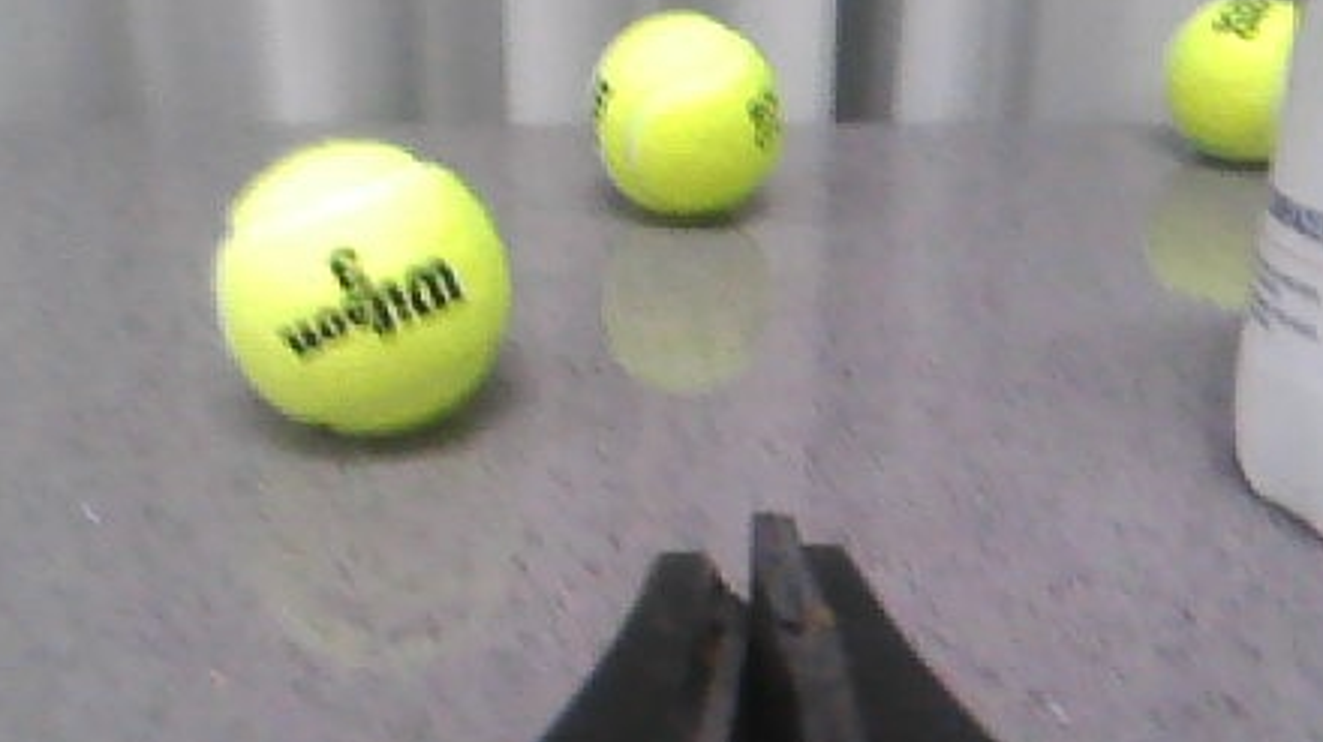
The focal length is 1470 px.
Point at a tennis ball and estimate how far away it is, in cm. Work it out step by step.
Position in the image: (362, 286)
Endpoints: (222, 247), (502, 327)
Size in pixels = sqrt((502 - 222)^2 + (327 - 247)^2) = 291 px
Real size ≈ 6.7 cm
Distance = focal length * real size / size in pixels = 1470 * 6.7 / 291 = 33.8 cm
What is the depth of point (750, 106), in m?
0.496
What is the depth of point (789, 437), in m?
0.369
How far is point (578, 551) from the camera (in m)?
0.315
